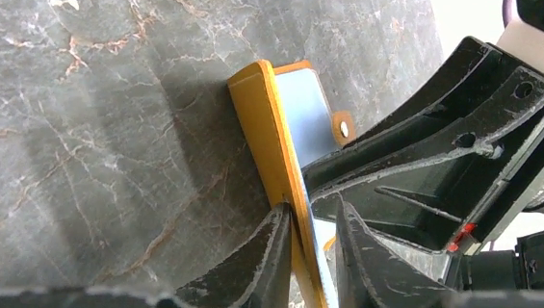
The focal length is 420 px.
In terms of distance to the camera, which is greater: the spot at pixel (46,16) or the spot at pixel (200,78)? the spot at pixel (200,78)
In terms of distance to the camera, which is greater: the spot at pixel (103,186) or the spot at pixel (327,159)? the spot at pixel (327,159)
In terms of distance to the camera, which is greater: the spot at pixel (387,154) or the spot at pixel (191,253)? the spot at pixel (387,154)
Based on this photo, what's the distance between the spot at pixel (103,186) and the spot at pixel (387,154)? 12.2 centimetres
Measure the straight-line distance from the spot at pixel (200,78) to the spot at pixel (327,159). 6.9 centimetres
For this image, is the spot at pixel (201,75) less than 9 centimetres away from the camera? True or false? false
